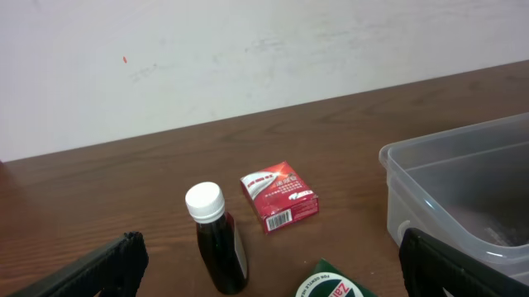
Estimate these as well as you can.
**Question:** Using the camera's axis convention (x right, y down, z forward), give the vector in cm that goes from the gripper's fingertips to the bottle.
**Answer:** [-3.8, 5.2, 13.6]

